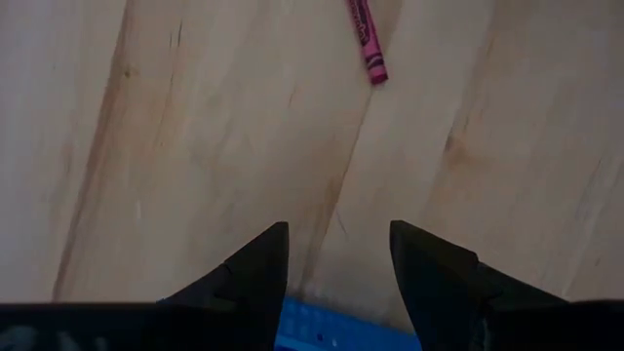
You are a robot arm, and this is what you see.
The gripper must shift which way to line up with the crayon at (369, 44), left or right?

Right.

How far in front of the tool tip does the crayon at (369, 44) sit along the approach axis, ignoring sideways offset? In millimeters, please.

77 mm.

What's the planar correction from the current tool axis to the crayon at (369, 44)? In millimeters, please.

Right: 17 mm / up: 65 mm.

